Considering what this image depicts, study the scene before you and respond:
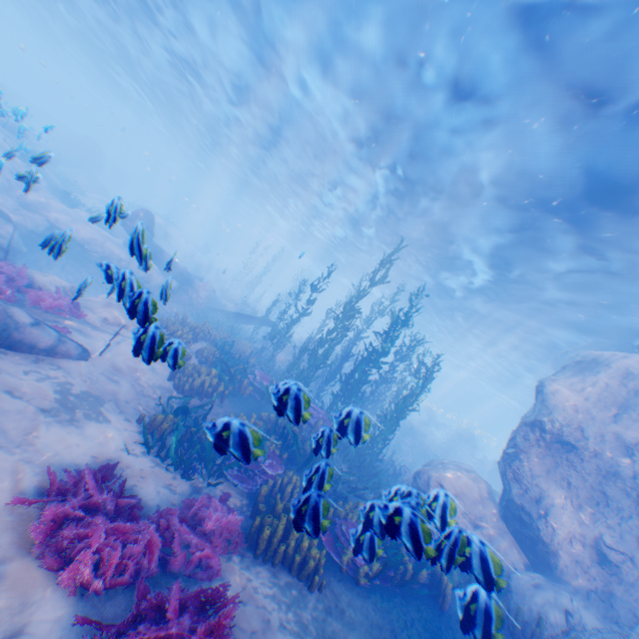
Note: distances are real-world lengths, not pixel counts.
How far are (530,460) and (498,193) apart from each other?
987 cm

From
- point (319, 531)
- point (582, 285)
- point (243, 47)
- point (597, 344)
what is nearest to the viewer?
point (319, 531)

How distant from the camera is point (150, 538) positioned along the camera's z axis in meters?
4.28

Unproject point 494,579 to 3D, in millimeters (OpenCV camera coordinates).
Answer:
(2103, 3121, 3834)

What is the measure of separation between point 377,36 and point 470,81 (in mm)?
3375

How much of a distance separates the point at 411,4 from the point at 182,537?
1339 centimetres

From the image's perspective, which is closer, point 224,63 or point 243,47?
point 243,47

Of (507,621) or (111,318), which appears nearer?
(507,621)

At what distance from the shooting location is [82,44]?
107 ft

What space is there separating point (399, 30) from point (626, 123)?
6668 mm

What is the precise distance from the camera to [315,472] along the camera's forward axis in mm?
4180

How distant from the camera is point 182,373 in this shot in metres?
9.91

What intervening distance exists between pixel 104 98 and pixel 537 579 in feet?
234

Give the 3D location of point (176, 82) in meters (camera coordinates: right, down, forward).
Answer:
(-11.18, -18.51, 24.94)

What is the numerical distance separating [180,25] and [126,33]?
966 centimetres

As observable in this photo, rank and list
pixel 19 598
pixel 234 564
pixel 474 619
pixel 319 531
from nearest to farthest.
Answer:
pixel 19 598
pixel 474 619
pixel 234 564
pixel 319 531

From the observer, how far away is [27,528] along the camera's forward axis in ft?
12.9

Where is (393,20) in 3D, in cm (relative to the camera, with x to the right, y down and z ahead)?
(220, -885, 946)

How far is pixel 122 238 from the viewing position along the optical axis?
25109 millimetres

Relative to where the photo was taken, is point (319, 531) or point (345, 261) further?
point (345, 261)

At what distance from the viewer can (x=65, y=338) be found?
762 cm

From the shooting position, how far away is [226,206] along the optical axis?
66688mm

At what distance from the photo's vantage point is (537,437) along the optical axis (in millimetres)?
9938
